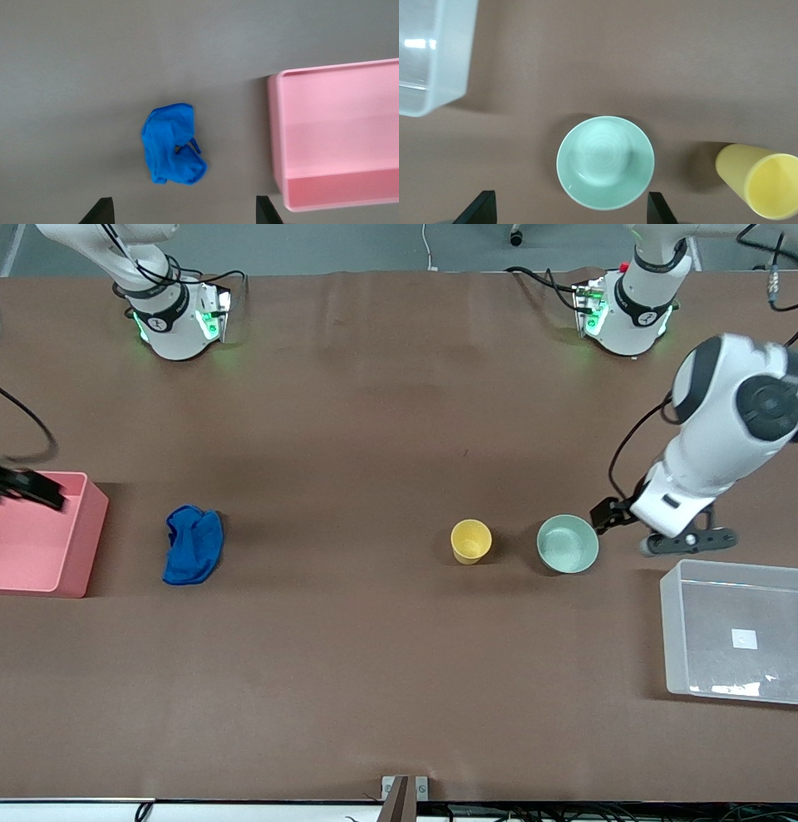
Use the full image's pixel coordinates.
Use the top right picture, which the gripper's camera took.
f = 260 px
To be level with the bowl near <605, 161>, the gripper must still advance 19.1cm.
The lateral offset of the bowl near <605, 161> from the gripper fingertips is 3.5cm to the right.
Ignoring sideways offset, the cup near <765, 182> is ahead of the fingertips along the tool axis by 16.4cm.
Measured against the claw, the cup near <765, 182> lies right.
